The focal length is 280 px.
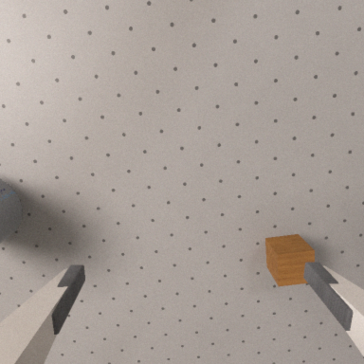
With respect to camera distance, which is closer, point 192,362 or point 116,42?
point 116,42

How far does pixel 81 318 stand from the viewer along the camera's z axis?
0.335 metres

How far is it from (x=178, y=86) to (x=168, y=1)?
0.073m

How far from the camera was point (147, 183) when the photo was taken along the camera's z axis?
0.294 m

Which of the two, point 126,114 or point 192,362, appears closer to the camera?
point 126,114

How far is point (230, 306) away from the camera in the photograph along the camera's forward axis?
0.338 m

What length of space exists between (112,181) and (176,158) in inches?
2.83

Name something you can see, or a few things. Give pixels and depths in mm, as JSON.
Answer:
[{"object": "cube", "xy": [288, 259], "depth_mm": 282}]

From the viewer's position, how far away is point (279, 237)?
0.313m

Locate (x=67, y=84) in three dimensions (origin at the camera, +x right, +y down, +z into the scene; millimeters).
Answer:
(-110, -93, 266)

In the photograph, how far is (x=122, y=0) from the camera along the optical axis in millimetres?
249

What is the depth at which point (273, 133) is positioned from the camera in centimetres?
28.6

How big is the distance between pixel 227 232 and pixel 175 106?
14.6 cm

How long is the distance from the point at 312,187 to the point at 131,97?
0.209 meters

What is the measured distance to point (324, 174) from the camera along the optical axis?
0.299 m

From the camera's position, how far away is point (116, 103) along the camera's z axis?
0.272m

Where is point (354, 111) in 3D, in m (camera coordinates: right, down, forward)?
(0.170, -0.070, 0.283)
